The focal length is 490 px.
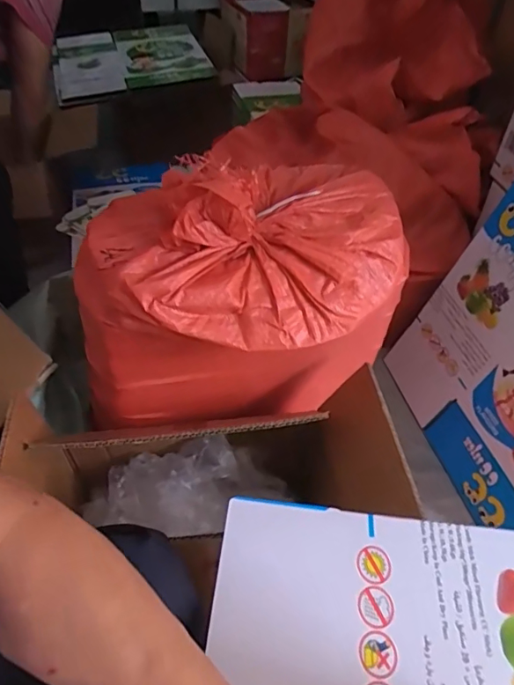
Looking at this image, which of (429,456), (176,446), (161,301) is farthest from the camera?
(429,456)

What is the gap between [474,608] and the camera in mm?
433

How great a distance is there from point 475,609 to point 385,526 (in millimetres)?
100

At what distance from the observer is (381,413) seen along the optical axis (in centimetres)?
63.3

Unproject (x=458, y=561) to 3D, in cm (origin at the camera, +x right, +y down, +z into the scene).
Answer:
(19.0, 20.5, 46.0)

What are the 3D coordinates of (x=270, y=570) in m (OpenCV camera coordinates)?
(0.013, 0.210, 0.451)

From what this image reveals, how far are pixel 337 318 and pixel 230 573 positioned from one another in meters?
0.306

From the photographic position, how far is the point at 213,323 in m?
0.568

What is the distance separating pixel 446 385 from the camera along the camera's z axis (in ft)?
3.329

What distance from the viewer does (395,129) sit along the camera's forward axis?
3.690 feet

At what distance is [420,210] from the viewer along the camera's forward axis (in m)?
1.119

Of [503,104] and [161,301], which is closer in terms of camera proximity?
[161,301]

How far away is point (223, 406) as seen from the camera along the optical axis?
759 millimetres

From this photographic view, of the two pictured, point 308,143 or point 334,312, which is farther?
point 308,143

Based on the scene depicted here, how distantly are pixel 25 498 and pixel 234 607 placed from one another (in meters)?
0.221

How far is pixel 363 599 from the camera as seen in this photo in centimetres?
43.5

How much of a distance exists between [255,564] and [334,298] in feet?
1.001

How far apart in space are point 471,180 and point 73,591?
116.3 centimetres

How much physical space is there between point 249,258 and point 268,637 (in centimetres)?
39.6

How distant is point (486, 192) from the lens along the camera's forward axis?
45.85 inches

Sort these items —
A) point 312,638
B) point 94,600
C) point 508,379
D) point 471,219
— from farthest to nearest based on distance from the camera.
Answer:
point 471,219
point 508,379
point 312,638
point 94,600

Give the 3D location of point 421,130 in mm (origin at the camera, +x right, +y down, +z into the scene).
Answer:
(366, -472, 1092)

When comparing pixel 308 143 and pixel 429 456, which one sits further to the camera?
pixel 308 143
